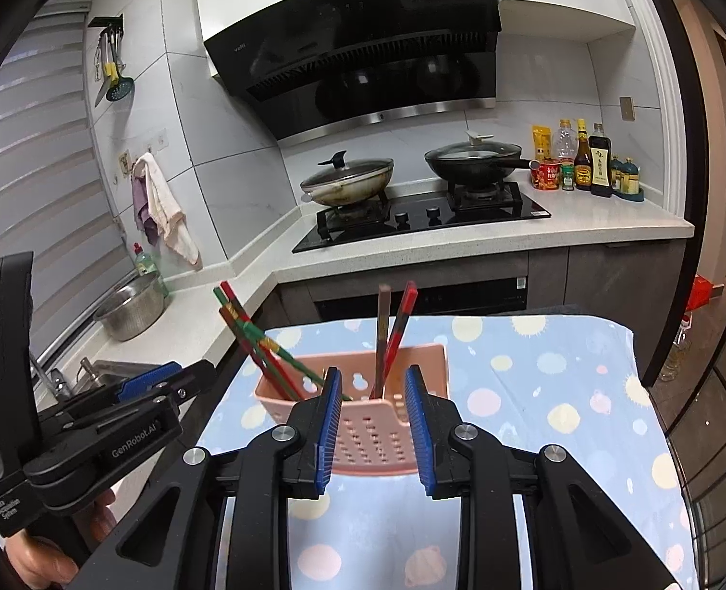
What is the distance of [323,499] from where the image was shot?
28.8 centimetres

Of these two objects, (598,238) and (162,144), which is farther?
(162,144)

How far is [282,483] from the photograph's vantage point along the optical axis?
0.205ft

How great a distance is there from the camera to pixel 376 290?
0.783 metres

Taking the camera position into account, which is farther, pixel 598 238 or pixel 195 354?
pixel 598 238

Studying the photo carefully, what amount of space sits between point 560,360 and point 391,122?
105.5 cm

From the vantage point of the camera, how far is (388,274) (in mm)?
751

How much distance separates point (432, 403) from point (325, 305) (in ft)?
2.485

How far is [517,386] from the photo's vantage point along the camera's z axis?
358 millimetres

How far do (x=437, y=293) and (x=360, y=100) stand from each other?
76.1 cm

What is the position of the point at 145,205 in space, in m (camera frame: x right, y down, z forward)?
(-0.659, -0.275, 0.696)

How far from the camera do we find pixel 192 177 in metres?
0.688

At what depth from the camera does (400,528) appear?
0.785 ft

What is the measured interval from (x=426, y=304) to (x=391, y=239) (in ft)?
0.648

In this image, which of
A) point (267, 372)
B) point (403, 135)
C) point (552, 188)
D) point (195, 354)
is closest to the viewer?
point (267, 372)

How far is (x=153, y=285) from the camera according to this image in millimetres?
714

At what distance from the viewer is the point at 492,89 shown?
32.33 inches

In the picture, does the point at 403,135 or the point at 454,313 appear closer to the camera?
the point at 454,313

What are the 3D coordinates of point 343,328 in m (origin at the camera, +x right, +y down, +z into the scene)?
(-0.036, 0.061, 0.546)

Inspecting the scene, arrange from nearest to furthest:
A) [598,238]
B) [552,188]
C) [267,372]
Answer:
[267,372], [598,238], [552,188]

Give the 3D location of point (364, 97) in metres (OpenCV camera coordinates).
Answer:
(0.001, -0.720, 0.917)

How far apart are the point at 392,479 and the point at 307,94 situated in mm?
1146

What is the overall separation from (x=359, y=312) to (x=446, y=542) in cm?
65.8
